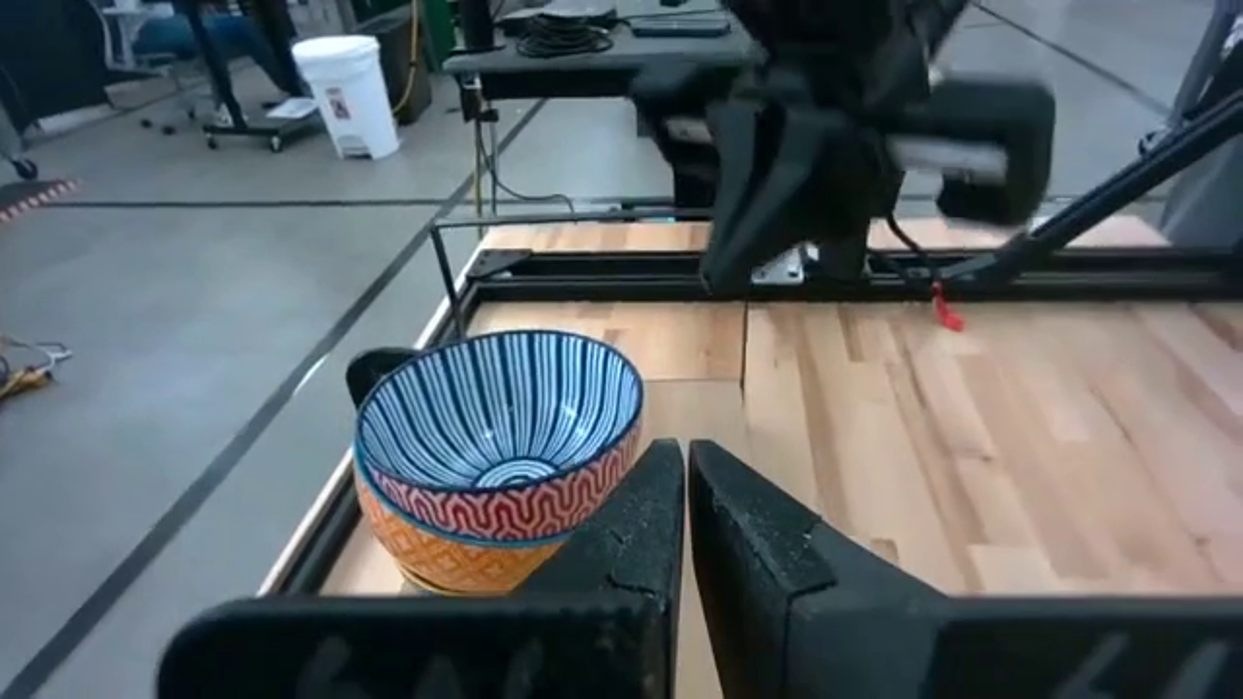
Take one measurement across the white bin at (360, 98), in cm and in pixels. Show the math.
Real span ≈ 38.3 cm
Edges: (316, 104), (385, 90)
Span in pixels = √((385 − 316)² + (104 − 90)²) = 70 px
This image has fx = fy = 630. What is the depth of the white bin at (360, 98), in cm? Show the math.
Distance = focal length × real span ÷ span in pixels = 630 × 38.3 ÷ 70 = 344.7 cm
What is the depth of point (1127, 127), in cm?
308.3
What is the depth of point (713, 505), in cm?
8.2
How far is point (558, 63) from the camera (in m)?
0.924
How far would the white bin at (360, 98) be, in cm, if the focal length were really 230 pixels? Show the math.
Distance = focal length × real span ÷ span in pixels = 230 × 38.3 ÷ 70 = 125.8 cm
